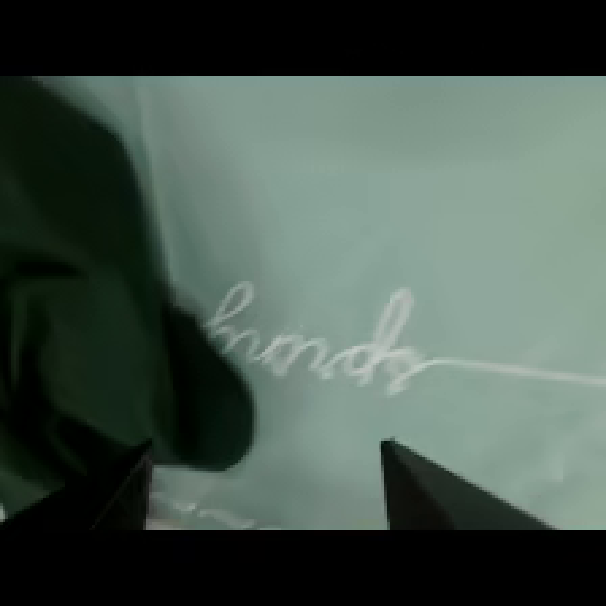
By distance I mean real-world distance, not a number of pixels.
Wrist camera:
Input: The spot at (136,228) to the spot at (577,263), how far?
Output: The spot at (577,263) lies at a distance from the spot at (136,228) of about 17.4 cm.
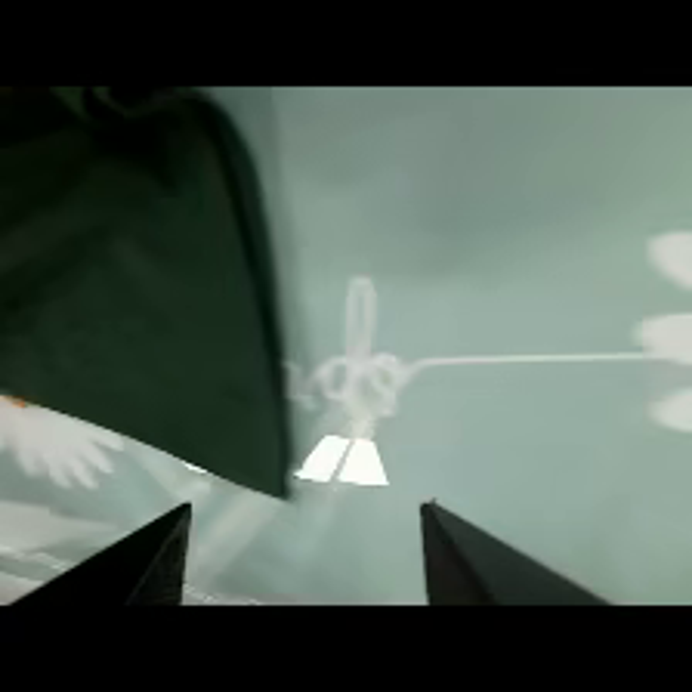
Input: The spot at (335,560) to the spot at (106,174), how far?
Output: The spot at (106,174) lies at a distance from the spot at (335,560) of about 16.8 cm.
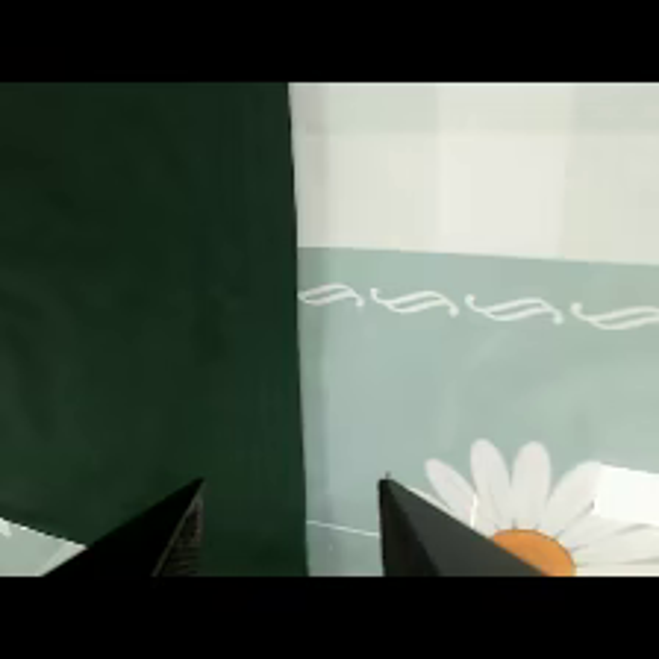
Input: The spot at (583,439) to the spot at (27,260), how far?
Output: The spot at (27,260) lies at a distance from the spot at (583,439) of about 25.8 cm.
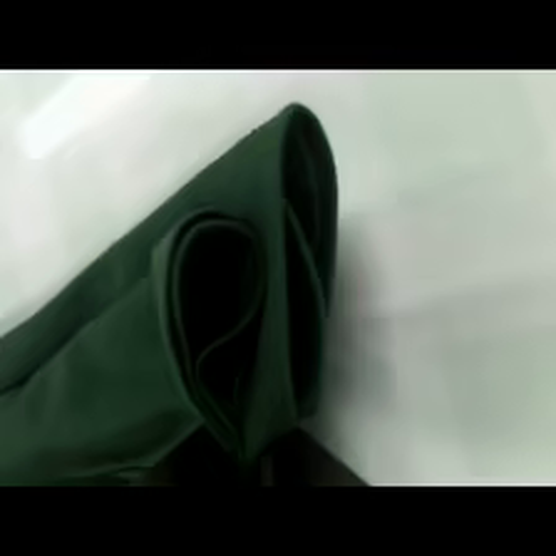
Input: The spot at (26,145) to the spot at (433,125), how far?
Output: The spot at (433,125) lies at a distance from the spot at (26,145) of about 19.5 cm.
